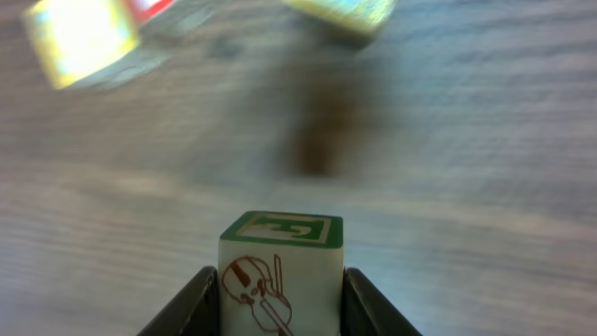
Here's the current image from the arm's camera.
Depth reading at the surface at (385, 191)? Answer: Relative to the camera, the surface at (385, 191) sits at a depth of 6in.
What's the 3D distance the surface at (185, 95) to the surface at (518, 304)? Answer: Between the surface at (185, 95) and the surface at (518, 304), the distance is 6in.
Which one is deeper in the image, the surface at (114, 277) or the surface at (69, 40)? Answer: In terms of distance to the camera, between the surface at (69, 40) and the surface at (114, 277) the larger belongs to the surface at (114, 277).
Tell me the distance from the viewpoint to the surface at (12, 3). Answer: The camera is separated from the surface at (12, 3) by 6in.
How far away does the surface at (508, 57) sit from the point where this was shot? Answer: Measured from the camera, the surface at (508, 57) is 5in away.
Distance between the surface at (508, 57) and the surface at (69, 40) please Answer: The Euclidean distance from the surface at (508, 57) to the surface at (69, 40) measures 6in.
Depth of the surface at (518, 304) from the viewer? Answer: Along the camera's viewing axis, the surface at (518, 304) is 6in out.
